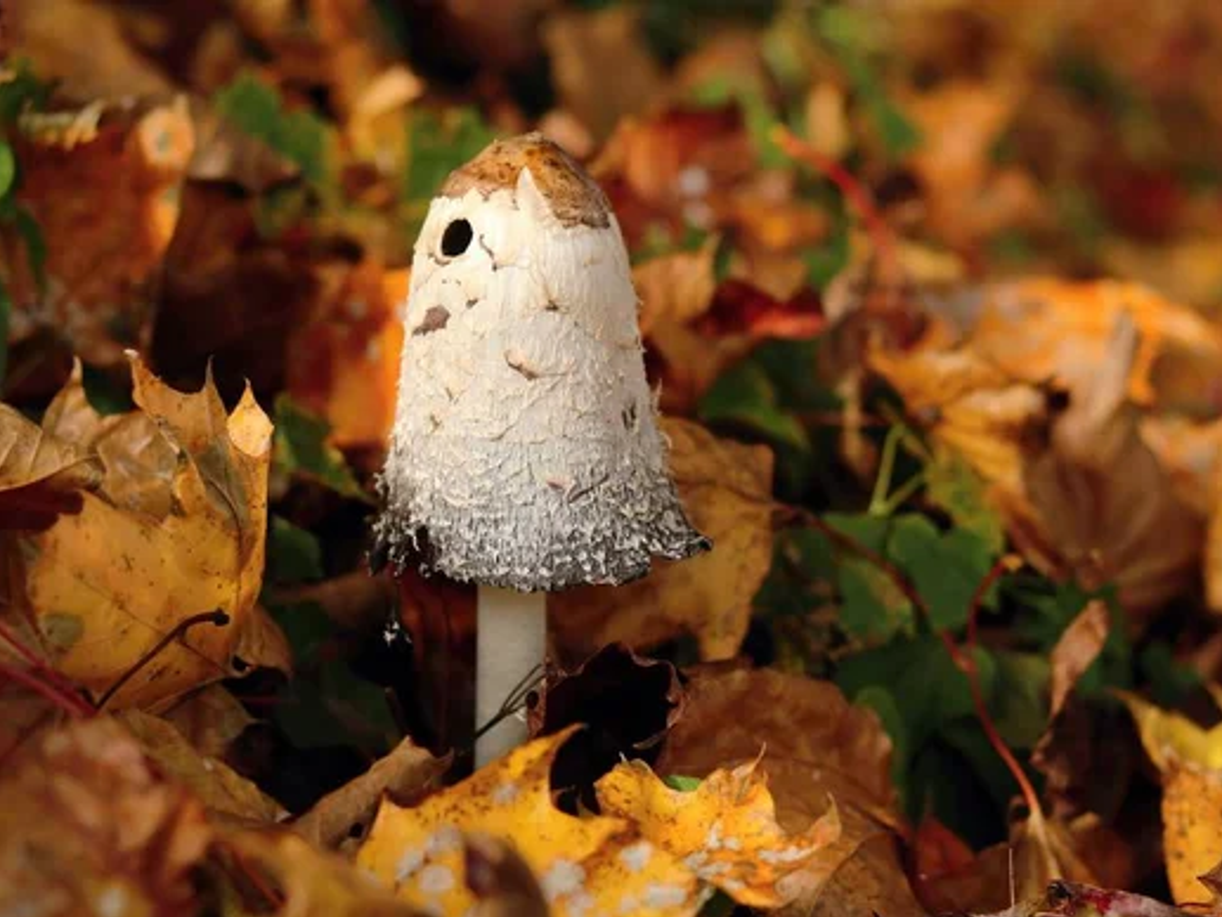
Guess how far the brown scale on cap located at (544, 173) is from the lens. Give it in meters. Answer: 0.402 m
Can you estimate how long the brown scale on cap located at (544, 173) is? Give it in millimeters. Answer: 27 mm
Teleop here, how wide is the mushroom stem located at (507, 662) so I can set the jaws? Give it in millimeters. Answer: 12 mm
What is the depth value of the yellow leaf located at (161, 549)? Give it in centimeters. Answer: 40.5 cm
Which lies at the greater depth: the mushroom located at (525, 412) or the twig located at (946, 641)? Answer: The twig
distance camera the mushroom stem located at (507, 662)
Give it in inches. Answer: 17.3 in
